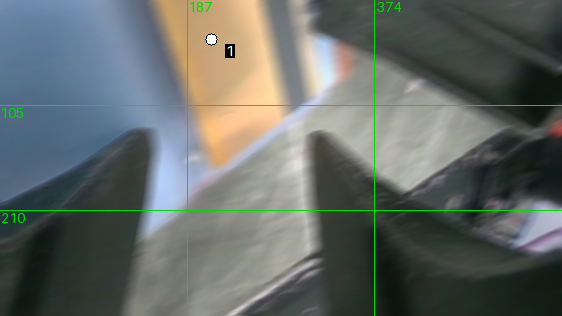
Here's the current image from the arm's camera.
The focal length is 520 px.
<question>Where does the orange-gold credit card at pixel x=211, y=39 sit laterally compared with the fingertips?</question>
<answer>1.3 cm left</answer>
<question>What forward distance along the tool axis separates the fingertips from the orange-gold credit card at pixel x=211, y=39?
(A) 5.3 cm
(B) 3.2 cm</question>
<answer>(B)</answer>
